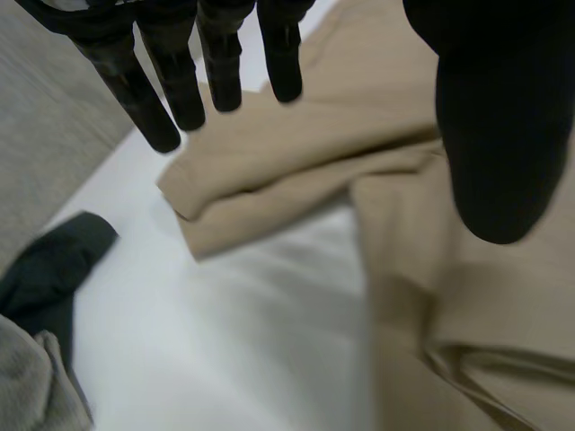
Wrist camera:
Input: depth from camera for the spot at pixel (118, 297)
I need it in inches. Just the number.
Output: 13.3
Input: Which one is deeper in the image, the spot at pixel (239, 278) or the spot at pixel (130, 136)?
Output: spot at pixel (130, 136)
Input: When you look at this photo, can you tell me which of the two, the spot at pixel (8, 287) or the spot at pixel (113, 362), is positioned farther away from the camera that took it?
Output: spot at pixel (8, 287)
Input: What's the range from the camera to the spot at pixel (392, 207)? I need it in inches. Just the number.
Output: 9.5
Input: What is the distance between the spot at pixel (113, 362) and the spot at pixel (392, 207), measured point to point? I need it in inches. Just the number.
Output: 9.9
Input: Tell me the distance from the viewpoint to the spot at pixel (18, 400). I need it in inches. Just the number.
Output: 10.0
